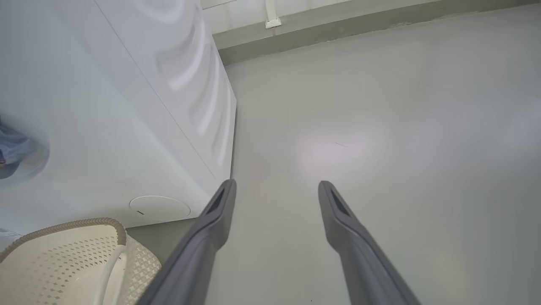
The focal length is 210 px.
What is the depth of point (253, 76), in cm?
74.0
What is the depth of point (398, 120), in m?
0.474
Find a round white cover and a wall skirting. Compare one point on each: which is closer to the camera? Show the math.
Round white cover: pixel (159, 208), depth ~ 36.6 cm
Wall skirting: pixel (338, 25), depth ~ 74.3 cm
Compare the depths: 36.6 < 74.3
Answer: round white cover
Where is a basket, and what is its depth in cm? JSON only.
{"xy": [64, 263], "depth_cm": 37.5}
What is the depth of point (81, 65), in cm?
17.3
